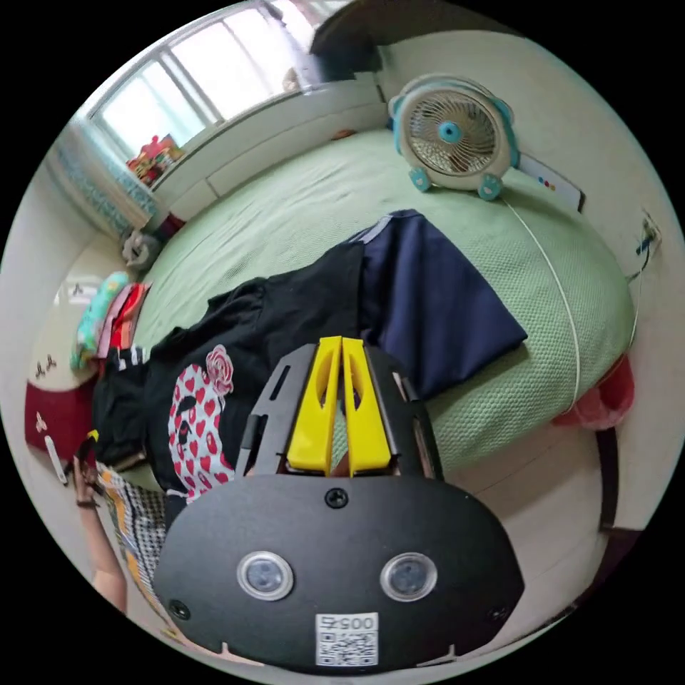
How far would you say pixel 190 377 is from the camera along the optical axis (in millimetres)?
434

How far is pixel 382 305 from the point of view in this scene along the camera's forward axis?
296 mm

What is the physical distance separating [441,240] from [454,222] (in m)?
0.11

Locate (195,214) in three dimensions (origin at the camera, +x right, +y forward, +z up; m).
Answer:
(-1.285, 1.176, 1.135)

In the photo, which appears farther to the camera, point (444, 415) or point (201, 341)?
point (201, 341)

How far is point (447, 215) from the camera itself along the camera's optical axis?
376 mm

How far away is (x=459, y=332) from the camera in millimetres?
263

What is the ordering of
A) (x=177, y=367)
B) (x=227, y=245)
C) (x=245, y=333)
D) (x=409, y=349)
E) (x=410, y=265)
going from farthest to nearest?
(x=227, y=245)
(x=177, y=367)
(x=245, y=333)
(x=410, y=265)
(x=409, y=349)

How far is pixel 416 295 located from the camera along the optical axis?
28.8 cm

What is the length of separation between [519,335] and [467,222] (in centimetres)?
29.3

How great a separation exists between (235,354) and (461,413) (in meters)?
0.43

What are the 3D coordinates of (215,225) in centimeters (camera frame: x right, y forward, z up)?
(-73.5, 86.0, 68.9)

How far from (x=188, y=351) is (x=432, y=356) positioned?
0.61 m

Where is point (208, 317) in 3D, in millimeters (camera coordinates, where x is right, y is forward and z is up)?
(-356, 443, 80)

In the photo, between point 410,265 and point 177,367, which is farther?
point 177,367

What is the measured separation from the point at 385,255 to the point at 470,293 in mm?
158

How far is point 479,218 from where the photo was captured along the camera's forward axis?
0.34 meters

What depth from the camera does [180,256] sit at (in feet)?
2.86

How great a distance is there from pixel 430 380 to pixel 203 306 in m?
0.65

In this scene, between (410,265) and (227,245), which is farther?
(227,245)

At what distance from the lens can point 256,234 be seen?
58.5cm

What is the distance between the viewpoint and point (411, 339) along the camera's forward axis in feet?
0.85

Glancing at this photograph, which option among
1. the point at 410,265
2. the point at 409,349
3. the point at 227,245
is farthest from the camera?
the point at 227,245
